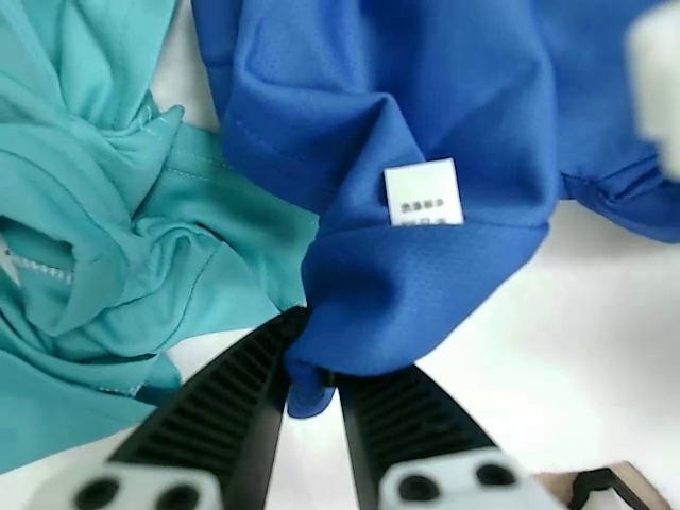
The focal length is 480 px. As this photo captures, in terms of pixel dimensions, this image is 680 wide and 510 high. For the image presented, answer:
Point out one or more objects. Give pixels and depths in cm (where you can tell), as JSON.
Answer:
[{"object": "teal shirt", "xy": [96, 223], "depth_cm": 13.9}, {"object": "blue shirt", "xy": [425, 138]}]

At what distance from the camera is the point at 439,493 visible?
0.072 metres

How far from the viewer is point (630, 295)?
18.0 centimetres

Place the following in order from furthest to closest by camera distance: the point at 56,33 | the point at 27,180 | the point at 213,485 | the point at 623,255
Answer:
the point at 623,255
the point at 56,33
the point at 27,180
the point at 213,485

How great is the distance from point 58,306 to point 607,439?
0.708 feet

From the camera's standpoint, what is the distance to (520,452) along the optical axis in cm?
20.7

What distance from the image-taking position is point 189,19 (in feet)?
0.498

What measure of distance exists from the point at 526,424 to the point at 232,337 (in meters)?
0.128

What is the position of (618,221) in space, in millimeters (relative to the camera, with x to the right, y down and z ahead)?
(92, -11, 160)

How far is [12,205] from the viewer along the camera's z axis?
0.399 ft

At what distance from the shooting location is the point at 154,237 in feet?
0.549

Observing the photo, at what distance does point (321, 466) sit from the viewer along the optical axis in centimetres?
21.4

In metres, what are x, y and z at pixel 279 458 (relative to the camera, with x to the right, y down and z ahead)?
(-0.027, 0.090, 0.213)

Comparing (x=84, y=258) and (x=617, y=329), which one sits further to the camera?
(x=617, y=329)

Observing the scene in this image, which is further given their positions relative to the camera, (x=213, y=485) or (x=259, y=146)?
(x=259, y=146)

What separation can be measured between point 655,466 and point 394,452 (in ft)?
0.609

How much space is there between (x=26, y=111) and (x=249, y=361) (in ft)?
0.328

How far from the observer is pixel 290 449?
211mm
